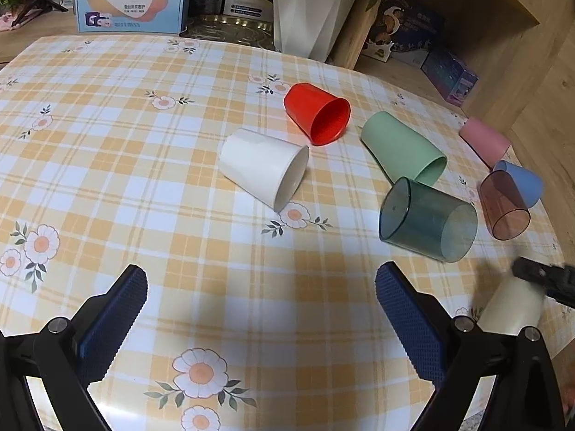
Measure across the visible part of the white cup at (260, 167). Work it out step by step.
Real span ≈ 5.3 cm
Opposite edges: (253, 195), (269, 136)
Apparent span = √((269 - 253)² + (195 - 136)²) = 61 px
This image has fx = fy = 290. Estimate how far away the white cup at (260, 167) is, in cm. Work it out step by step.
Distance from the camera = focal length × real span / apparent span = 290 × 5.3 / 61 = 25.2 cm
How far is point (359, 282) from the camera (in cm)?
23.6
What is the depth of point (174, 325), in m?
0.183
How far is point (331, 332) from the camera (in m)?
0.202
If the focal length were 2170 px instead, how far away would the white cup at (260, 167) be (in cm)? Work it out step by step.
Distance from the camera = focal length × real span / apparent span = 2170 × 5.3 / 61 = 188.5 cm
